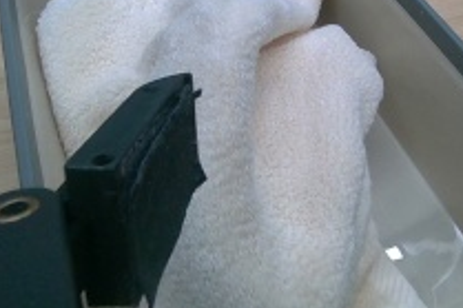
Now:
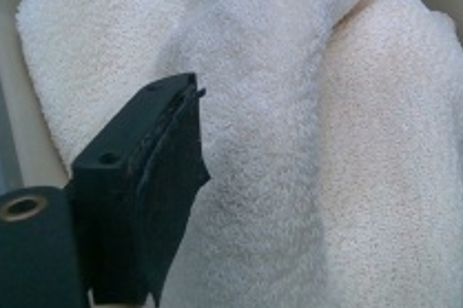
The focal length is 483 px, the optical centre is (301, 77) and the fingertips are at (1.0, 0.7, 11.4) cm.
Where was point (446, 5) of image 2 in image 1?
[371, 48]
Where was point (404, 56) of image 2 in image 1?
[327, 61]
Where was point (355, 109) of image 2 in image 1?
[288, 96]
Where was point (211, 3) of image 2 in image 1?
[186, 11]
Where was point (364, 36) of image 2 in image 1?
[300, 49]
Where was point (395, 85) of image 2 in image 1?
[319, 78]
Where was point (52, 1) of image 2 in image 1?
[68, 9]
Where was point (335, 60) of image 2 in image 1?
[276, 63]
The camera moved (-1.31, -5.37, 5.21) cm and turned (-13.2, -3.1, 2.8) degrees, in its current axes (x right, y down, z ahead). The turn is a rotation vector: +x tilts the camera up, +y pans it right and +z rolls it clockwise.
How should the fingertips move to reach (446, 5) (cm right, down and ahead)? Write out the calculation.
Match in image 1: (371, 48)
Lens distortion: small
Corrected for the turn = (371, 48) rotated by (13.2, 3.1, -2.8) degrees = (397, -72)
Disparity in y = -72 − 5 = -77 px
Pixels from centre = -72 − 77 = -149 px
Depth = (focal length × move down − pixels from centre × move ahead) ÷ disparity = (483 × (-5.37) − (-149) × 5.21) ÷ (-77) = (-2593.71 − (-776.29)) ÷ (-77) = -1817.42 ÷ (-77) = 23.6 cm
Right of the camera = (x − centre x) × depth ÷ focal length = (446 − 301) × 23.6 ÷ 483 = 7.1 cm
Down from the camera = (y − centre y) × depth ÷ focal length = (5 − 77) × 23.6 ÷ 483 = -3.5 cm
From the fingertips = (right, down, depth) − fingertips = (7.1, -3.5, 23.6) − (1.0, 0.7, 11.4) = (6.1, -4.2, 12.2) cm
Is that point where the fingertips would close? no
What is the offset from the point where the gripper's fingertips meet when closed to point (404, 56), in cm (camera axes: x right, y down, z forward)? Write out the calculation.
Match in image 1: (327, 61)
Lens distortion: small
Corrected for the turn = (327, 61) rotated by (13.2, 3.1, -2.8) degrees = (351, -56)
Disparity in y = -56 − 56 = -112 px
Pixels from centre = -56 − 77 = -133 px
Depth = (focal length × move down − pixels from centre × move ahead) ÷ disparity = (483 × (-5.37) − (-133) × 5.21) ÷ (-112) = (-2593.71 − (-692.93)) ÷ (-112) = -1900.78 ÷ (-112) = 17.0 cm
Right of the camera = (x − centre x) × depth ÷ focal length = (404 − 301) × 17.0 ÷ 483 = 3.6 cm
Down from the camera = (y − centre y) × depth ÷ focal length = (56 − 77) × 17.0 ÷ 483 = -0.7 cm
From the fingertips = (right, down, depth) − fingertips = (3.6, -0.7, 17.0) − (1.0, 0.7, 11.4) = (2.6, -1.4, 5.6) cm
Is that point where the fingertips would close? no
